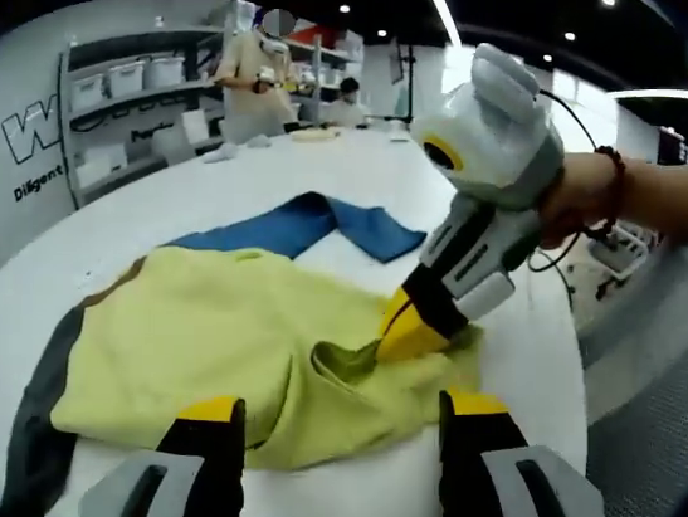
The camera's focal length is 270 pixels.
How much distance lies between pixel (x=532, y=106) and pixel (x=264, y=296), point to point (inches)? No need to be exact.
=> Roughly 10 in in a straight line.
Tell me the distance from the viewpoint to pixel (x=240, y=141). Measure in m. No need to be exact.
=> Estimated at 1.19 m.
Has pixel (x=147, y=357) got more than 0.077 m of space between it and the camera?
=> Yes
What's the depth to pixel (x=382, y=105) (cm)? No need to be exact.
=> About 460 cm from the camera.
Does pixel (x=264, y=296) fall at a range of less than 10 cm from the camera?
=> No
